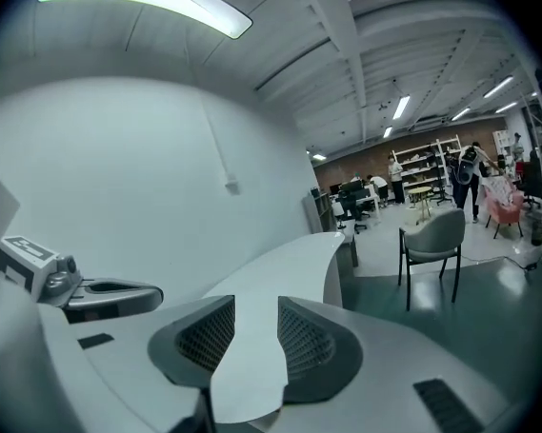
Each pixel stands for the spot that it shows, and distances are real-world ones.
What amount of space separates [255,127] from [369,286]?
200.7cm

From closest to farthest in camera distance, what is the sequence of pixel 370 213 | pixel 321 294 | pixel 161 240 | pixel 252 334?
pixel 252 334, pixel 321 294, pixel 161 240, pixel 370 213

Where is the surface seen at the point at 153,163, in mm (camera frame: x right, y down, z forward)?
(-582, -282, 577)

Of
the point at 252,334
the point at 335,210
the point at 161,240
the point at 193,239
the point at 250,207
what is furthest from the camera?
the point at 335,210

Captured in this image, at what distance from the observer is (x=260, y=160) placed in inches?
50.89

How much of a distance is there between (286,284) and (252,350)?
1.024ft

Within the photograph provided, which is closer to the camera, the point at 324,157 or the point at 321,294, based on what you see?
the point at 321,294

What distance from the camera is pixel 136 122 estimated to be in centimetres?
50.9

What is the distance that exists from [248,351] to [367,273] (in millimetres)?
2108

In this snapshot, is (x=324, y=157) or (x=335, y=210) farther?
(x=324, y=157)

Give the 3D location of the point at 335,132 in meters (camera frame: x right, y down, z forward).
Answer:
(1.963, -2.510, 3.909)

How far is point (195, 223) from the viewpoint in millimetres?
711

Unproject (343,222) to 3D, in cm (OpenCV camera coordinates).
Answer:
(123.5, 8.7, 235.9)

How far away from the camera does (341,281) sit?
60.63 inches

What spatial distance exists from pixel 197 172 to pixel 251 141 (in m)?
0.697

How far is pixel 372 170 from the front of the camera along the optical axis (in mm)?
4798

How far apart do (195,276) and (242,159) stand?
90.7cm

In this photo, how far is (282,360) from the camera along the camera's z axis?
24.0cm

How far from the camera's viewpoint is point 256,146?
1.299 m

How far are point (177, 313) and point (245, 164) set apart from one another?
1173mm

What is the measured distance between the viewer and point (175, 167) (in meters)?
0.672

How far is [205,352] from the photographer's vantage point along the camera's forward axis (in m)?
0.056

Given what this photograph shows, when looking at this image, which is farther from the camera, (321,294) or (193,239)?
(193,239)
